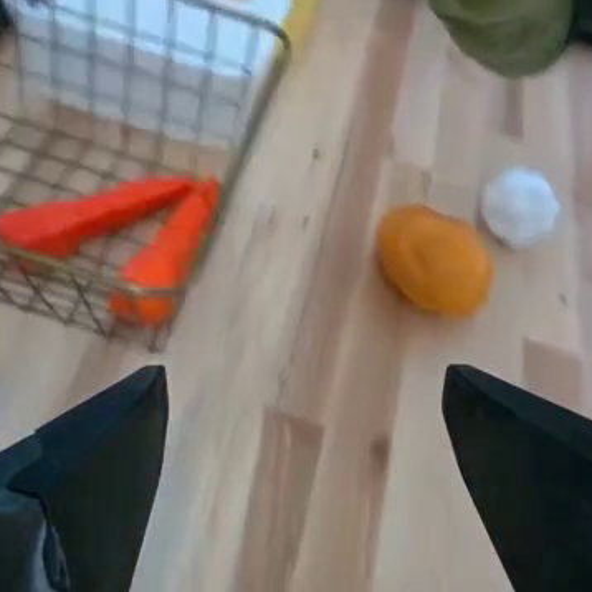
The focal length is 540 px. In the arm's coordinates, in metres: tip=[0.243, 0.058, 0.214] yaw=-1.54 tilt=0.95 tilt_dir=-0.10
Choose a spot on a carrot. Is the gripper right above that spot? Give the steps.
Carrot: at (157, 268)
Going straight down, the gripper lands at: (206, 557)
Offset right in the image ≈ -0.042 m
Offset up in the image ≈ 0.160 m
Image right, in the arm's axes = (cos(yaw), sin(yaw)) = (cos(-1.54), sin(-1.54)) = (0.031, -1.000)
Image up, in the arm's axes = (-sin(yaw), cos(yaw)) = (1.000, 0.031)
Move = offset right * image right + offset up * image up = -0.042 * (0.031, -1.000) + 0.160 * (1.000, 0.031) = (0.159, 0.047) m
Goal = tip + move = (0.243, 0.058) + (0.159, 0.047) = (0.402, 0.105) m
Length of the move = sqrt(0.159^2 + 0.047^2) = 0.166 m
Lined up (within 0.02 m)? 0.166 >= 0.02, so no
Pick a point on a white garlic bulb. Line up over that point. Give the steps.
White garlic bulb: at (518, 205)
Going straight down, the gripper lands at: (206, 557)
Offset right in the image ≈ 0.235 m
Offset up in the image ≈ 0.256 m
Image right, in the arm's axes = (cos(yaw), sin(yaw)) = (cos(-1.54), sin(-1.54)) = (0.031, -1.000)
Image up, in the arm's axes = (-sin(yaw), cos(yaw)) = (1.000, 0.031)
Move = offset right * image right + offset up * image up = 0.235 * (0.031, -1.000) + 0.256 * (1.000, 0.031) = (0.263, -0.227) m
Goal = tip + move = (0.243, 0.058) + (0.263, -0.227) = (0.506, -0.169) m
Length of the move = sqrt(0.263^2 + (-0.227)^2) = 0.347 m
Already lined up (within 0.02 m)? 0.347 >= 0.02, so no
